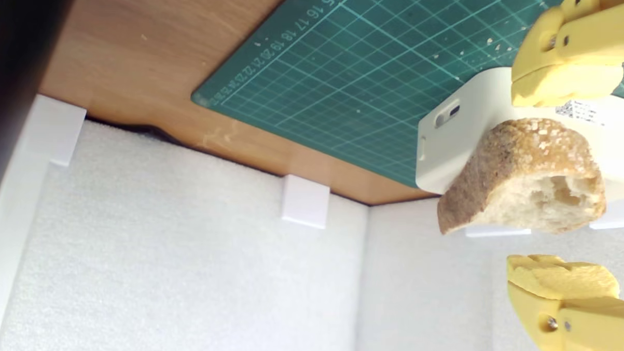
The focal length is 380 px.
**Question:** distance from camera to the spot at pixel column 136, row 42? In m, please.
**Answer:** about 0.294 metres

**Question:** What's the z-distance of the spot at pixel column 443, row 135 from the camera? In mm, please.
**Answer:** about 300 millimetres

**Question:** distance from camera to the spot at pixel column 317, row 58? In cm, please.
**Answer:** about 28.0 centimetres

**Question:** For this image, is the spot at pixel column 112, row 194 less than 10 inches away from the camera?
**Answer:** no

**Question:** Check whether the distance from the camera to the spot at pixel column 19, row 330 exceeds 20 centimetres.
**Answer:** yes

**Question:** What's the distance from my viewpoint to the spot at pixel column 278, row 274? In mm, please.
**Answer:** about 521 millimetres

